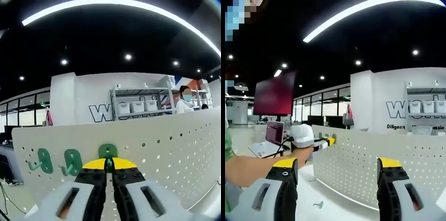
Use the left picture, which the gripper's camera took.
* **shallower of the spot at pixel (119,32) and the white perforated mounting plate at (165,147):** The white perforated mounting plate at (165,147)
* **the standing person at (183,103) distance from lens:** 117.3 cm
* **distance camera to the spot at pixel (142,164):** 12.5 cm
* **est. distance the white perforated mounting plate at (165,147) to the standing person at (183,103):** 147.8 cm
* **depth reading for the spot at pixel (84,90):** 260.6 cm
